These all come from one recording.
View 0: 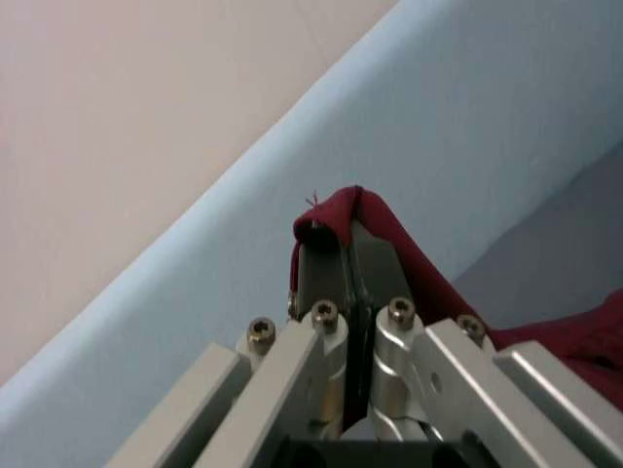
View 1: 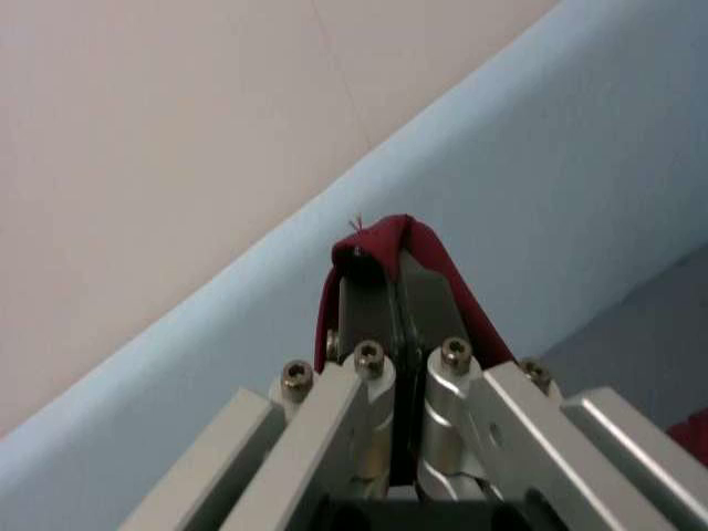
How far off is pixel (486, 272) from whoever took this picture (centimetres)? 59 cm
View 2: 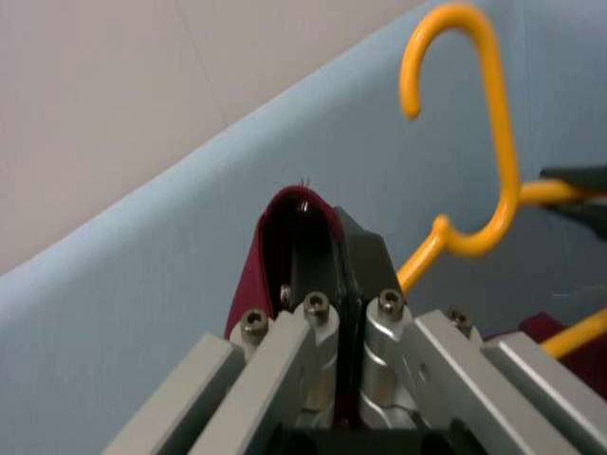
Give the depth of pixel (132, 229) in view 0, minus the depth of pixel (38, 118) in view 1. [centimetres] 12 cm
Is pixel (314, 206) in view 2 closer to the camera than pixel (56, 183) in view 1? yes
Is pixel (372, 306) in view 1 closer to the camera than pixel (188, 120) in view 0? yes
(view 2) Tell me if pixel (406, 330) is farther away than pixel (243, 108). no
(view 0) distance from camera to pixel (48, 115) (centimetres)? 59 cm
